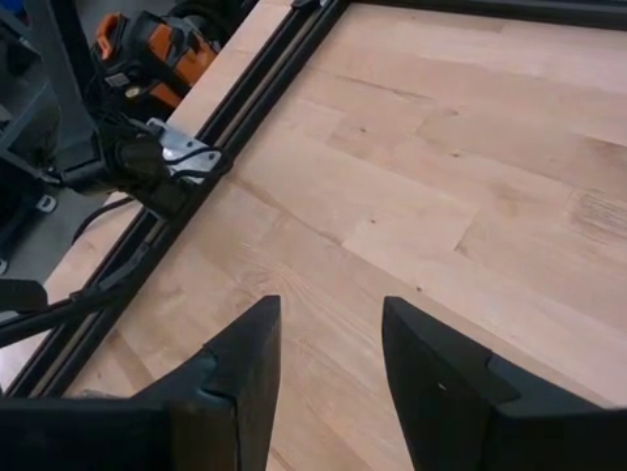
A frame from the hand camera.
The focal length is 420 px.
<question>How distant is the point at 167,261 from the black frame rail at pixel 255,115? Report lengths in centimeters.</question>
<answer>22.1 cm</answer>
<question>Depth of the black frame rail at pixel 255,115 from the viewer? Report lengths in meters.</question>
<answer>0.554 m</answer>
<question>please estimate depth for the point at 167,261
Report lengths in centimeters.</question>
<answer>53.2 cm</answer>
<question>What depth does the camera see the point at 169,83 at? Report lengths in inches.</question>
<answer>62.9 in</answer>
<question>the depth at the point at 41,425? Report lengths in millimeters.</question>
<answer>33 mm</answer>
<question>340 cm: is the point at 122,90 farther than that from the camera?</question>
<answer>no</answer>
